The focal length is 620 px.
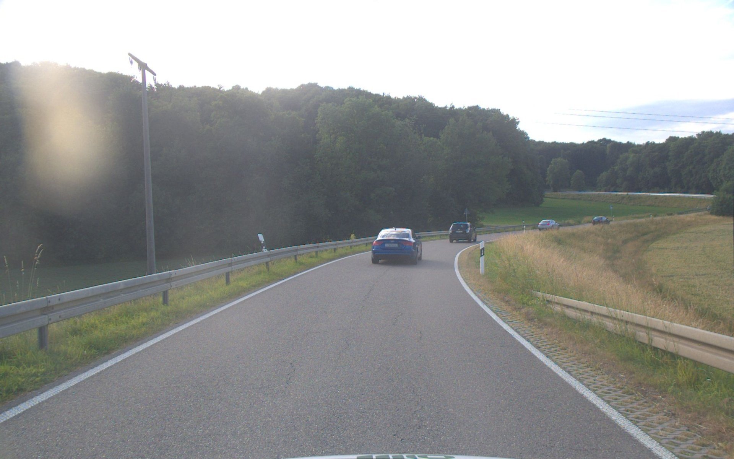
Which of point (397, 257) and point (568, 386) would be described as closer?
point (568, 386)

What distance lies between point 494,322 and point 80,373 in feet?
20.8

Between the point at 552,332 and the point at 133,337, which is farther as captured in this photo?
the point at 552,332

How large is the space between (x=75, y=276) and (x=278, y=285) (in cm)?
6980

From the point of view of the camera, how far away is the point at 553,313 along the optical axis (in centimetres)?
1065

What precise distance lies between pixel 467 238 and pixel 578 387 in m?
44.3

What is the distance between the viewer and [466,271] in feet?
68.7

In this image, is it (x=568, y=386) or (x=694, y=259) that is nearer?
(x=568, y=386)

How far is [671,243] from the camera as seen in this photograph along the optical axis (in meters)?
75.4

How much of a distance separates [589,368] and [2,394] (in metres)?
5.86

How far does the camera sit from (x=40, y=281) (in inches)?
2844

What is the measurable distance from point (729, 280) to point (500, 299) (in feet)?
130

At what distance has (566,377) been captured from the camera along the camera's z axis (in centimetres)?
643

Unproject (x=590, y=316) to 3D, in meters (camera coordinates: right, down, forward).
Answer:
(3.26, 1.29, 9.24)

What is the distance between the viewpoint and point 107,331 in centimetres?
855

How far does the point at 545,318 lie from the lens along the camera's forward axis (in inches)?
412

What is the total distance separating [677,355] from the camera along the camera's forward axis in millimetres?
6819

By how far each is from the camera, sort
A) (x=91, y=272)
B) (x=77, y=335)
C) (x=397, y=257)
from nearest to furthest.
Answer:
(x=77, y=335) → (x=397, y=257) → (x=91, y=272)

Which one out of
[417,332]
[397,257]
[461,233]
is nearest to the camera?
[417,332]

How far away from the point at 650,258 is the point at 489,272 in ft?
163

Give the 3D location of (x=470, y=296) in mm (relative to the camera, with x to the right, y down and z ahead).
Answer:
(2179, 1497, 13732)

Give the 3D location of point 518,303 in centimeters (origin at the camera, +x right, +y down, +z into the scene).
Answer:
(294, 150, 1244)

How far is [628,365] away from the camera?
7.02 meters
